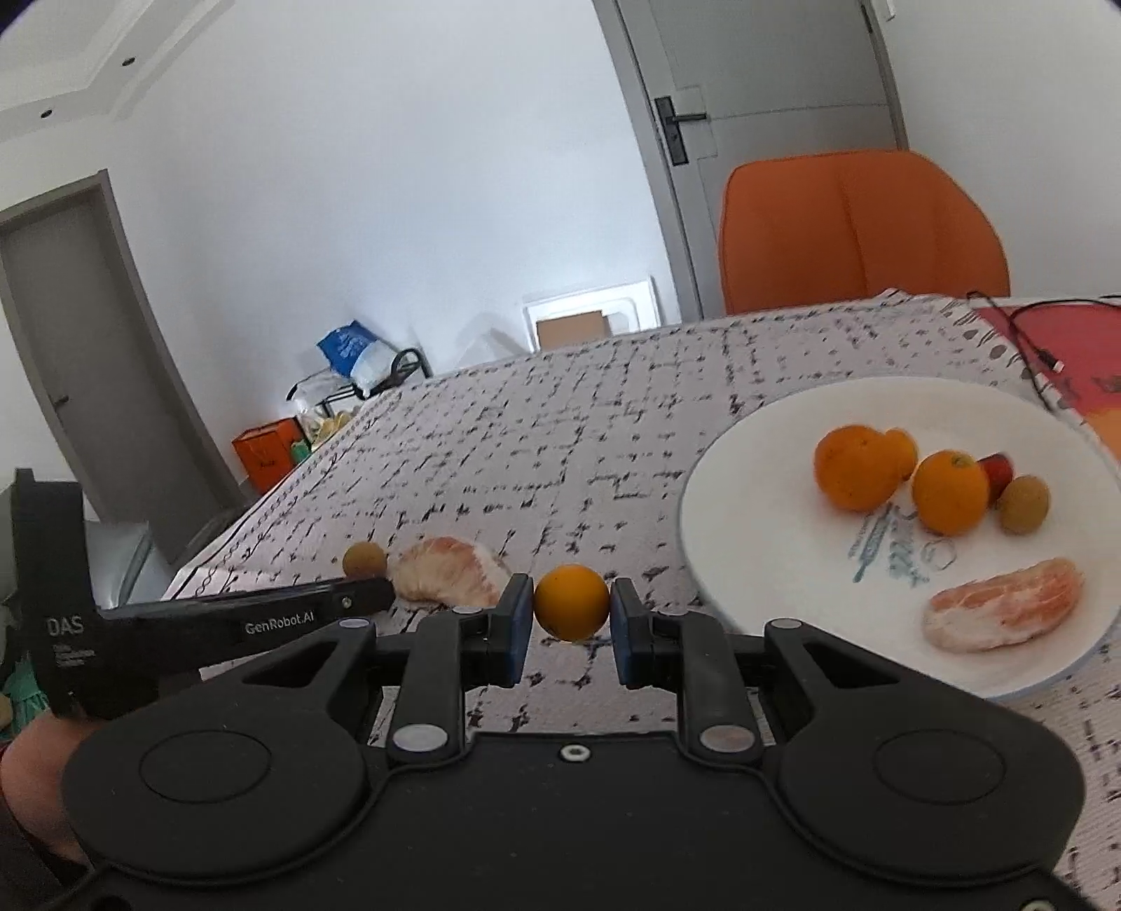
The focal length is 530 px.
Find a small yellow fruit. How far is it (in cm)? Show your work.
Position in the image: (569, 599)
Edges: (571, 565), (571, 641)
Apparent size = 641 - 565 = 76 px
True size ≈ 1.9 cm
Depth = focal length · true size / apparent size = 530 · 1.9 / 76 = 13.2 cm
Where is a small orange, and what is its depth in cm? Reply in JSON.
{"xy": [951, 485], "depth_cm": 17.8}
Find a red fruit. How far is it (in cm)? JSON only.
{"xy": [998, 466], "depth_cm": 18.1}
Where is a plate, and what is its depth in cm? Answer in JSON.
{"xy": [768, 549], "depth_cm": 21.6}
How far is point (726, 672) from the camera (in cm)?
7.4
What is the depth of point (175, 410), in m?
2.11
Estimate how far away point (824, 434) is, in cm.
25.4
